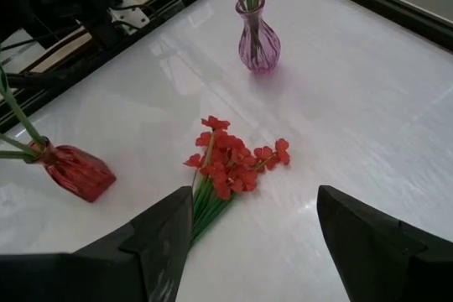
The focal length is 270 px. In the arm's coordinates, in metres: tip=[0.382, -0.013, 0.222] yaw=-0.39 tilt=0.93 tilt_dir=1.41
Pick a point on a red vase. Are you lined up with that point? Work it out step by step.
Red vase: pixel (77, 170)
Going straight down, the gripper lands at: (301, 270)
Offset right in the picture: about -0.270 m
Offset up in the picture: about 0.120 m
Picture right, in the arm's axes = (cos(yaw), sin(yaw)) = (cos(-0.39), sin(-0.39)) = (0.925, -0.380)
Picture up, in the arm's axes = (-sin(yaw), cos(yaw)) = (0.380, 0.925)
Move = offset right * picture right + offset up * picture up = -0.270 * (0.925, -0.380) + 0.120 * (0.380, 0.925) = (-0.204, 0.214) m
Target = tip + move = (0.382, -0.013) + (-0.204, 0.214) = (0.178, 0.201) m
Distance to move = sqrt((-0.204)^2 + 0.214^2) = 0.296 m
Lined up (within 0.02 m)? 0.296 >= 0.02, so no
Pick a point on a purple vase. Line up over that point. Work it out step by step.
Purple vase: pixel (259, 46)
Going straight down, the gripper lands at: (301, 270)
Offset right in the picture: about -0.018 m
Offset up in the picture: about 0.286 m
Picture right, in the arm's axes = (cos(yaw), sin(yaw)) = (cos(-0.39), sin(-0.39)) = (0.925, -0.380)
Picture up, in the arm's axes = (-sin(yaw), cos(yaw)) = (0.380, 0.925)
Move = offset right * picture right + offset up * picture up = -0.018 * (0.925, -0.380) + 0.286 * (0.380, 0.925) = (0.092, 0.271) m
Target = tip + move = (0.382, -0.013) + (0.092, 0.271) = (0.474, 0.258) m
Distance to move = sqrt(0.092^2 + 0.271^2) = 0.286 m
Already lined up (within 0.02 m)? 0.286 >= 0.02, so no
